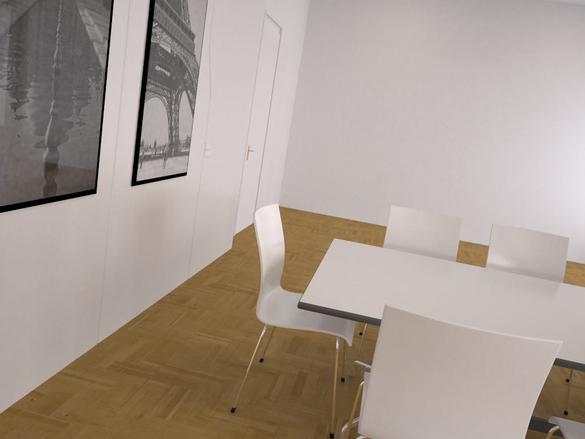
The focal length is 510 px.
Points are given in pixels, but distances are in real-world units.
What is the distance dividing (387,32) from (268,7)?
2.57 metres

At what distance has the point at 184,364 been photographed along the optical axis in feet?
9.02

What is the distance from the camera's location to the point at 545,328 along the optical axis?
6.74 ft

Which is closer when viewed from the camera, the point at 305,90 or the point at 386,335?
the point at 386,335

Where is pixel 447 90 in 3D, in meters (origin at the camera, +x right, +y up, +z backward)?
(2.25, 1.72, -7.36)

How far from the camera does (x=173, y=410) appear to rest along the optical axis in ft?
7.65

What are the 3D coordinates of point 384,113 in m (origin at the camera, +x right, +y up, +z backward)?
(1.38, 1.42, -7.57)

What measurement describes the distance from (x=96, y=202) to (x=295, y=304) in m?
1.13

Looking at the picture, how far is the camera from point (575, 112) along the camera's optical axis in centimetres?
708

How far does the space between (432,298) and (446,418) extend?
0.78m

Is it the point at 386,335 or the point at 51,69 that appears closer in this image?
the point at 386,335

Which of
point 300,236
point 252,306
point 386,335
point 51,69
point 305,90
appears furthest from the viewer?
point 305,90

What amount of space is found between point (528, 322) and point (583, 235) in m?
6.11

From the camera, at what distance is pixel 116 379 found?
2.51 m

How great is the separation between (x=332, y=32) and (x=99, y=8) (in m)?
5.76

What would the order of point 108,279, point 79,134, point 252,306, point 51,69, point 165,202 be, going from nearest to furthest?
point 51,69
point 79,134
point 108,279
point 165,202
point 252,306

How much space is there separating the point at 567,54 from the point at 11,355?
7.48 m

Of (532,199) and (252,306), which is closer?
(252,306)

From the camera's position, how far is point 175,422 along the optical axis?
225 centimetres

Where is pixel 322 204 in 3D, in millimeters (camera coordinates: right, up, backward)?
(471, 62, -7947)

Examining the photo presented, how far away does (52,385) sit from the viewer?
2372mm

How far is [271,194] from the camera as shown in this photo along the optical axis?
7385 mm

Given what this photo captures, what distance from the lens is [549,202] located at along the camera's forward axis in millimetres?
7309
